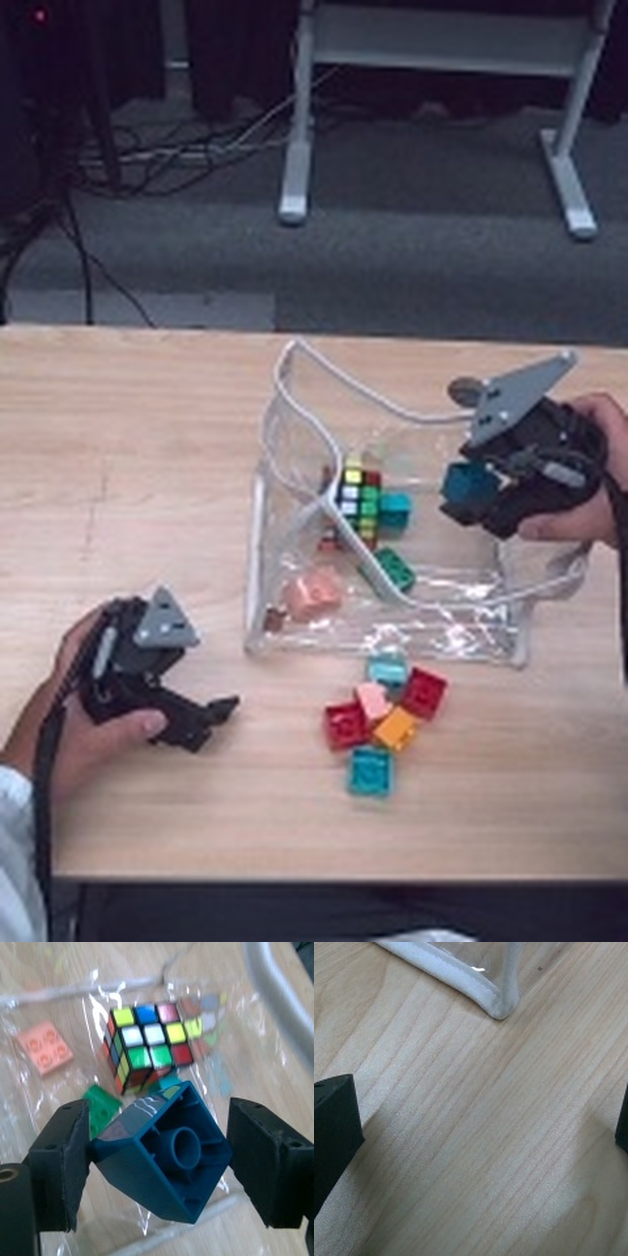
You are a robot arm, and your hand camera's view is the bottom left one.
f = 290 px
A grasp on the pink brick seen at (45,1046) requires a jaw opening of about 3.1 centimetres.
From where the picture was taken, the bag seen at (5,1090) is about 24.1 centimetres away.
